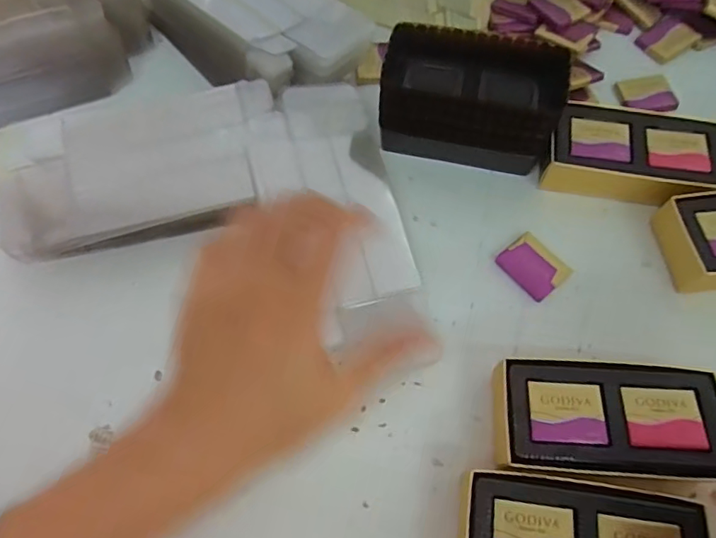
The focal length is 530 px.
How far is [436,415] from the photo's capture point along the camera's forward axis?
0.311 meters

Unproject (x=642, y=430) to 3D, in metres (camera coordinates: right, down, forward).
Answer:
(0.147, 0.083, 0.275)

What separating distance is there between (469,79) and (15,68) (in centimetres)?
32.9

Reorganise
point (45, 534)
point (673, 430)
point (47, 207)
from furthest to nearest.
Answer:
point (47, 207) > point (673, 430) > point (45, 534)

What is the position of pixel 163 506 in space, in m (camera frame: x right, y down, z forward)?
(-0.079, 0.096, 0.215)

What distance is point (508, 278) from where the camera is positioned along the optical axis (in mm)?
347

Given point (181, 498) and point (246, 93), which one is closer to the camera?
point (181, 498)

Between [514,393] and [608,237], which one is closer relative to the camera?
[514,393]

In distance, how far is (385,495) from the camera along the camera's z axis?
292 mm

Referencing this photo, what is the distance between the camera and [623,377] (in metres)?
0.287

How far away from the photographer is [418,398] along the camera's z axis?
0.315 metres

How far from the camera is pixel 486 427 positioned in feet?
1.012

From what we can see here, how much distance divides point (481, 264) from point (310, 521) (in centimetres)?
18.7

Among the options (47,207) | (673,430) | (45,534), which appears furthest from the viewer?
(47,207)

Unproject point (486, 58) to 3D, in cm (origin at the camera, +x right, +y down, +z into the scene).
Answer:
(8.4, -13.8, 34.8)

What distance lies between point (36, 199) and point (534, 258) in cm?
32.0

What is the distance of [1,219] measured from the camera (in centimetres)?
33.8

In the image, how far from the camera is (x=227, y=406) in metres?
0.213

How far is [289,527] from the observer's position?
0.285 metres

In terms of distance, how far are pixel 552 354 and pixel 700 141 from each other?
0.178m

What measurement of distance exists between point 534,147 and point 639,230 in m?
0.092

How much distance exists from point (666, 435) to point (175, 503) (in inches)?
9.43
